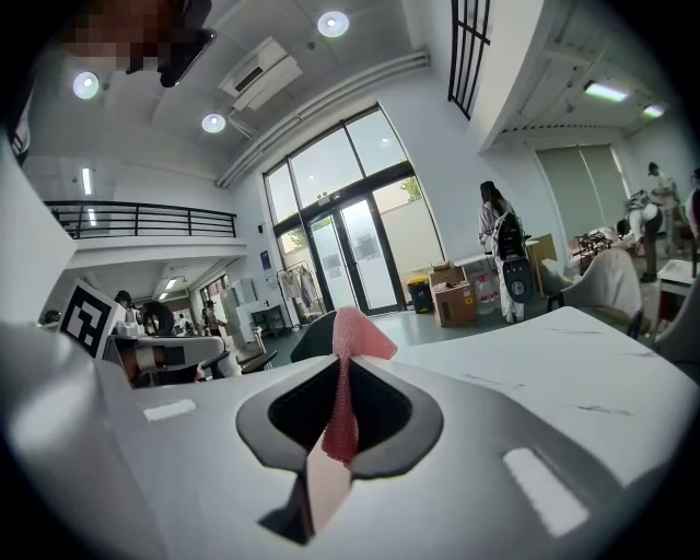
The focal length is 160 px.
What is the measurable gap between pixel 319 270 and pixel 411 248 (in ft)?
6.330

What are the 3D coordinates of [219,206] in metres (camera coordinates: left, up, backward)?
(3.529, 1.940, -3.753)

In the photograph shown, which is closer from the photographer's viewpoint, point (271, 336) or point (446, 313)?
point (446, 313)

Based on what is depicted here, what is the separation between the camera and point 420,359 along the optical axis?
374 millimetres

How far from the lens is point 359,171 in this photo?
9.784ft

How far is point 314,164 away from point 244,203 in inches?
87.22

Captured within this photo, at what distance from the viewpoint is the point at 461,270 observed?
2010mm

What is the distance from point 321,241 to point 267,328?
8.503ft

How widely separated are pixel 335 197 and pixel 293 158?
178.5 centimetres

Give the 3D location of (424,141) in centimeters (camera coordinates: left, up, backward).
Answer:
(-132.8, 227.9, -220.7)

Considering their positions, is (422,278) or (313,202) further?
(313,202)

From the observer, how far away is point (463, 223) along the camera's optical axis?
2.203 metres

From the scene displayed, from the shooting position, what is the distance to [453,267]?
2081 millimetres

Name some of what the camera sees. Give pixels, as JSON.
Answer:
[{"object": "cloth", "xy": [348, 351]}]

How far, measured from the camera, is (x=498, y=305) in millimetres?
1668

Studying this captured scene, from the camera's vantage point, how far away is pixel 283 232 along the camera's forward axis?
12.513 feet

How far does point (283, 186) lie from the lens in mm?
3736
